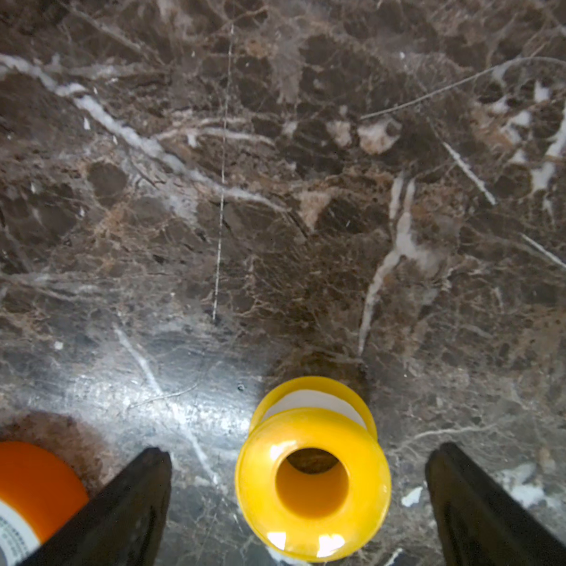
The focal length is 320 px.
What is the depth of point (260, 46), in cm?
12.3
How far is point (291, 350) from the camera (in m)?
0.138
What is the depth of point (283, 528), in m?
0.121
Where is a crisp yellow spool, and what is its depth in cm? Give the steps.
Pixel: (314, 515)
Endpoints: (237, 494), (380, 448)
Size in the image = √((380 - 237)² + (494 - 448)²) = 150 px
Real size ≈ 5.7 cm
Depth = focal length · real size / size in the image = 320 · 5.7 / 150 = 12.2 cm
